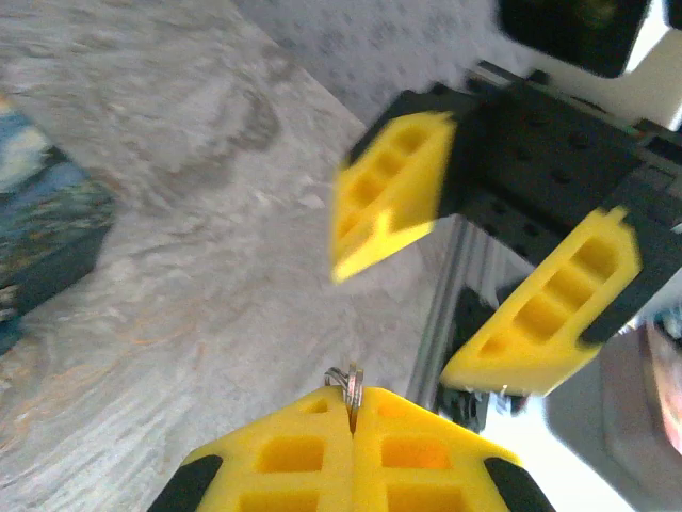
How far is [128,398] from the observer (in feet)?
0.952

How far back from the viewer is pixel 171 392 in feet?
1.011

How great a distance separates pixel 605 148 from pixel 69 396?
0.323m

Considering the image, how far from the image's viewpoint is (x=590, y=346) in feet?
0.356

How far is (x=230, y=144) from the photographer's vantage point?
18.56 inches

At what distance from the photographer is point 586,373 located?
2.234 ft

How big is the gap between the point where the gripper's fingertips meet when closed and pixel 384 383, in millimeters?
352

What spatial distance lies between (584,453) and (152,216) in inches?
24.39

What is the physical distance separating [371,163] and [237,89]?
0.446m

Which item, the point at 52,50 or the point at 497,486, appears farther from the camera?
the point at 52,50

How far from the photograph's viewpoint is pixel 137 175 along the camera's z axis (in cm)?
38.3

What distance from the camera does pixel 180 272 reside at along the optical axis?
0.360 m

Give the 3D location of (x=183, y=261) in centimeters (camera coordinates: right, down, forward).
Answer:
(-14.3, 0.5, 36.6)

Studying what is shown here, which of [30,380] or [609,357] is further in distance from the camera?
[609,357]

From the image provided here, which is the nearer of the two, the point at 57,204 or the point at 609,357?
the point at 57,204

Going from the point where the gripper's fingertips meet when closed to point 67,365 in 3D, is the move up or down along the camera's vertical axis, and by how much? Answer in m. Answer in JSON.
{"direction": "down", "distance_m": 0.038}

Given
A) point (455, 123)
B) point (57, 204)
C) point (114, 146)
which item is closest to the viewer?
point (455, 123)

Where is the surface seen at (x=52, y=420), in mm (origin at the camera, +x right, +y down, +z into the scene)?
(-185, 103, 260)

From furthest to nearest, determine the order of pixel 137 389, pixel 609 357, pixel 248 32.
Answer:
1. pixel 609 357
2. pixel 248 32
3. pixel 137 389

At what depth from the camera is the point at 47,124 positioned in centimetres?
35.6

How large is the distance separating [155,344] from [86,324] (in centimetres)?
4.8

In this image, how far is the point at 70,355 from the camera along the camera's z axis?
282 mm

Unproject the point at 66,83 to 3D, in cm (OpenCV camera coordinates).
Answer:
(-26.1, -16.1, 38.6)

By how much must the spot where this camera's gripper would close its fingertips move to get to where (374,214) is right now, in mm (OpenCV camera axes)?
(8, -49, 47)

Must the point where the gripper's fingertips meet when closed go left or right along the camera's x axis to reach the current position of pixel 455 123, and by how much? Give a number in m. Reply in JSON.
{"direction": "right", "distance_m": 0.036}

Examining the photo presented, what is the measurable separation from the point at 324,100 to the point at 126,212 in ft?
1.226

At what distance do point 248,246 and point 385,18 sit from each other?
0.436 meters
